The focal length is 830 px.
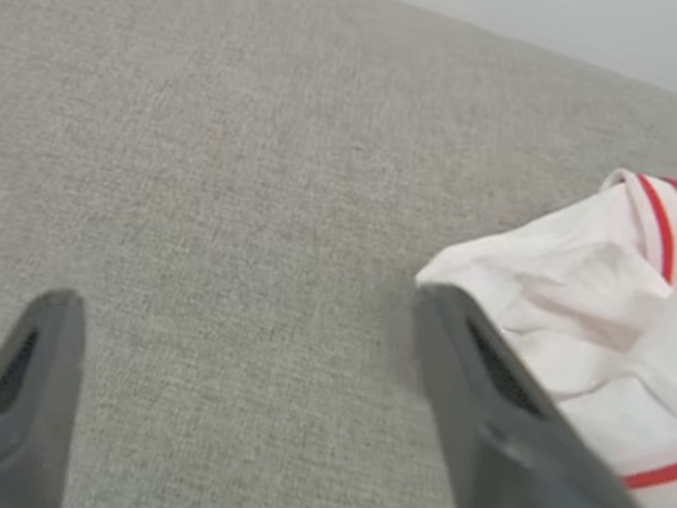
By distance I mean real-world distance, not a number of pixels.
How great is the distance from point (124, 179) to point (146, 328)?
0.07 metres

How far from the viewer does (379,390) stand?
23.8 centimetres

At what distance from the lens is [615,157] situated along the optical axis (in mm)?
369

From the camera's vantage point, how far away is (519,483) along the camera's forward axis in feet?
0.26

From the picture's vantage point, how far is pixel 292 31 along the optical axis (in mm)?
388

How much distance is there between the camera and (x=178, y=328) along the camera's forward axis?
0.23 m

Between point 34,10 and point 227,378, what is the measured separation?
207 millimetres

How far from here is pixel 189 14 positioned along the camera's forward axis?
375 millimetres

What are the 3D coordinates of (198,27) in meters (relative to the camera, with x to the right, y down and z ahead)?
(-0.062, -0.101, 0.365)

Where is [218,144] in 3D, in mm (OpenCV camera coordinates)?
(-44, -40, 301)

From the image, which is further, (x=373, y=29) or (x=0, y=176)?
(x=373, y=29)

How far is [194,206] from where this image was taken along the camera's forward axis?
10.71 inches

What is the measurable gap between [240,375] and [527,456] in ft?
0.52

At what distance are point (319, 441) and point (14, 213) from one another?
0.385 ft

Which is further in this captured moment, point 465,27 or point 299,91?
point 465,27

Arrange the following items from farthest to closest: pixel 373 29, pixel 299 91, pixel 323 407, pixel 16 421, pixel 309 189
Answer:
1. pixel 373 29
2. pixel 299 91
3. pixel 309 189
4. pixel 323 407
5. pixel 16 421

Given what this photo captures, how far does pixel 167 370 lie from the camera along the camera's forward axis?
0.22 metres

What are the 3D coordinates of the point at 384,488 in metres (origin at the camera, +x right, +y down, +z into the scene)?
(0.012, 0.061, 0.217)

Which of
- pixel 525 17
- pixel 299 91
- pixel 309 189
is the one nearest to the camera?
pixel 309 189

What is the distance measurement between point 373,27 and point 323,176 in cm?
15.0

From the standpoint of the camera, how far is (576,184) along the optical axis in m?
0.34

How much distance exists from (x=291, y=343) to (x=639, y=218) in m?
0.12
